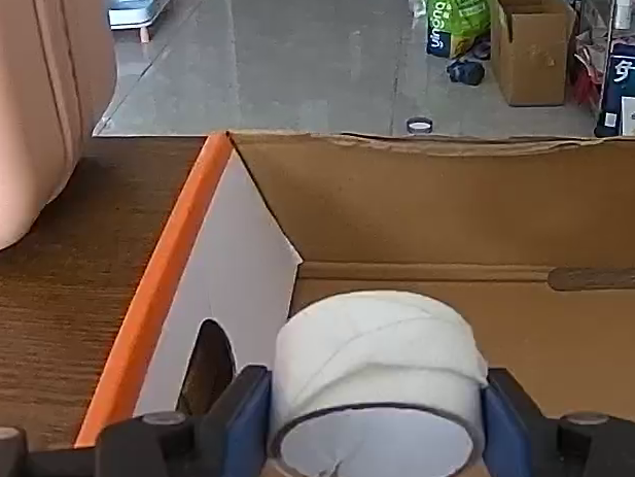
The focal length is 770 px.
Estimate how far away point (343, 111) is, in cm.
216.1
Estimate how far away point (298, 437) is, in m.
0.133
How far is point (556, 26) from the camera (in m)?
2.014
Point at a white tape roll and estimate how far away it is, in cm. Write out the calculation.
Pixel: (380, 376)
Edge pixels: (273, 387), (479, 396)
Span in pixels = √((479 − 273)² + (396 − 387)²) = 206 px
Real span ≈ 3.8 cm
Distance = focal length × real span / span in pixels = 770 × 3.8 / 206 = 14.2 cm
